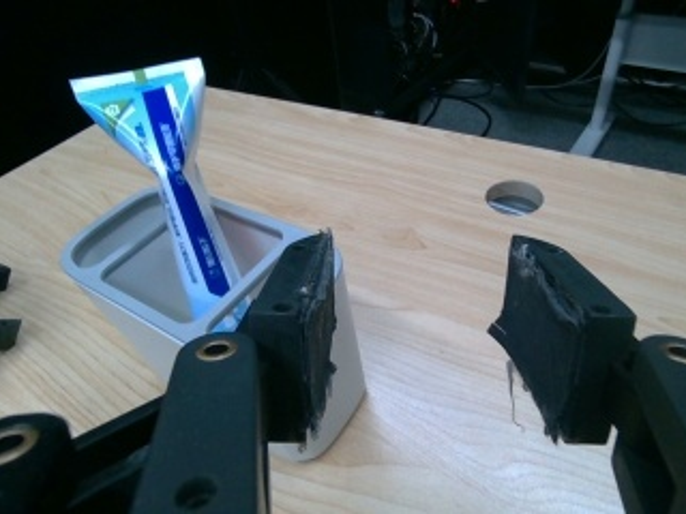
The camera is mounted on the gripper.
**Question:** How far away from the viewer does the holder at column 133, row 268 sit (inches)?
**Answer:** 10.0

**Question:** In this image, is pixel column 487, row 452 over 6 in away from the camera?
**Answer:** Yes

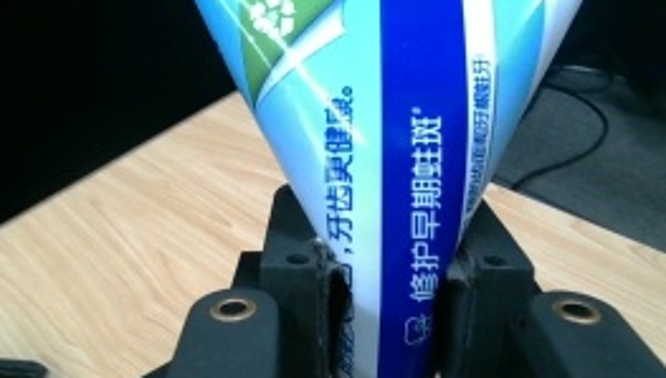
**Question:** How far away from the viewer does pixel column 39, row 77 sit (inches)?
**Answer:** 31.1

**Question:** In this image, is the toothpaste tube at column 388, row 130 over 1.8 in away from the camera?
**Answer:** Yes

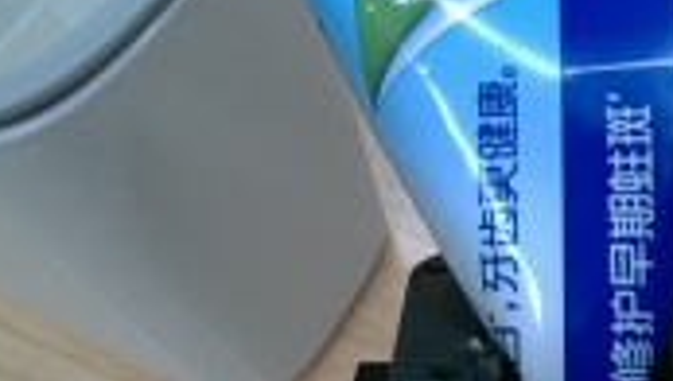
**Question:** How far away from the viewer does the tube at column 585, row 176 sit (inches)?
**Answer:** 2.9

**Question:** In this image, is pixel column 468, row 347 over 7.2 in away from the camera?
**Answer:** No

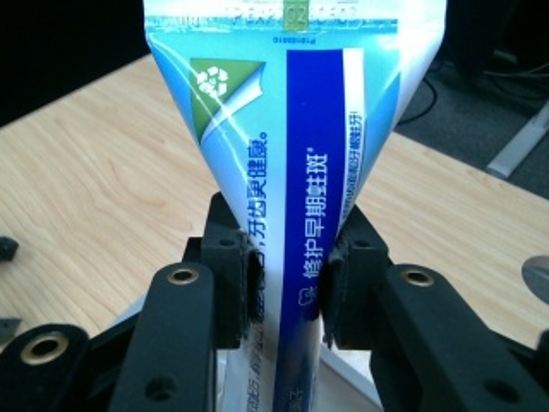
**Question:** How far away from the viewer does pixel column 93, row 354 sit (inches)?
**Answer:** 2.4

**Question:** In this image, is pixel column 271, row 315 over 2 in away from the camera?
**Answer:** Yes

